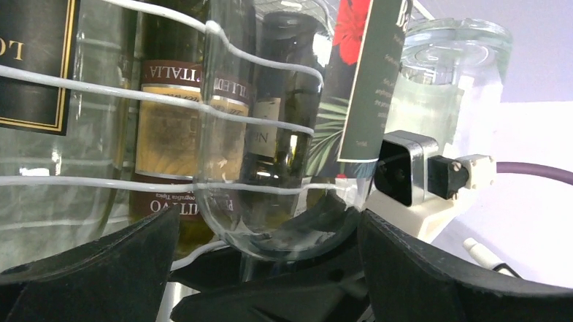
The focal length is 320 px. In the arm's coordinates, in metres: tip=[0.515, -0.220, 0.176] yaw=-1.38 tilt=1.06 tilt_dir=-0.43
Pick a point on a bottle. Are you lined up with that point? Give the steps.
Bottle: at (47, 128)
Going straight down, the gripper lands at: (183, 194)
Gap right in the picture ≈ -0.072 m
Gap up in the picture ≈ 0.038 m
Picture right, in the arm's axes = (cos(yaw), sin(yaw)) = (cos(-1.38), sin(-1.38)) = (0.190, -0.982)
Picture up, in the arm's axes = (-sin(yaw), cos(yaw)) = (0.982, 0.190)
Move = gap right × picture right + gap up × picture up = -0.072 × (0.190, -0.982) + 0.038 × (0.982, 0.190) = (0.024, 0.078) m
Target = tip + move = (0.515, -0.220) + (0.024, 0.078) = (0.539, -0.142) m
Length of the move = √(0.024² + 0.078²) = 0.082 m
Lined up (within 0.02 m)? 0.082 ≥ 0.02, so no
